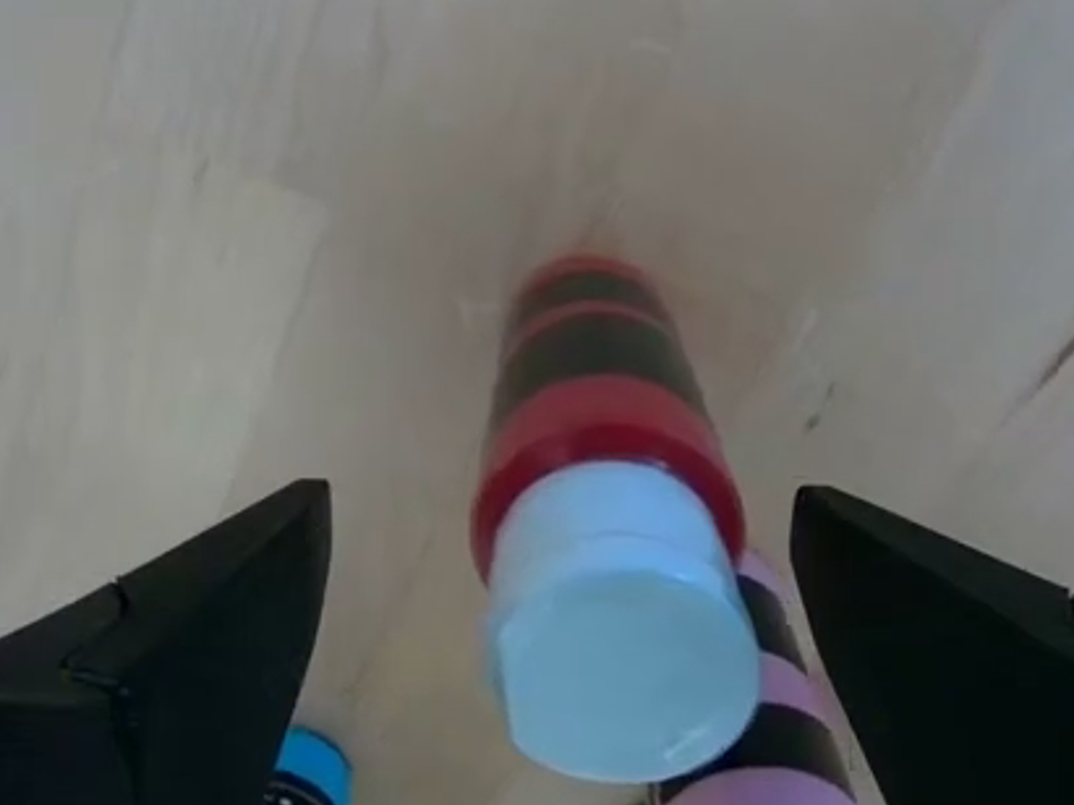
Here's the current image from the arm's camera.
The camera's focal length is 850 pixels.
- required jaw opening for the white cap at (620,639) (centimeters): 2.4
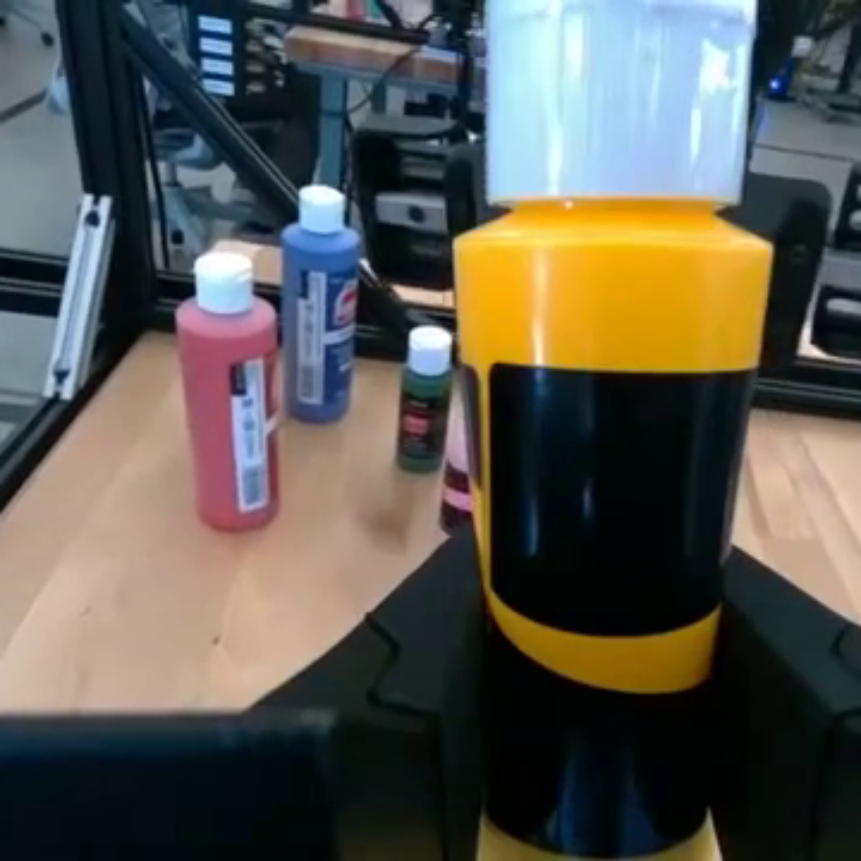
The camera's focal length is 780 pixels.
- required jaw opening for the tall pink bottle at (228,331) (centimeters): 4.6
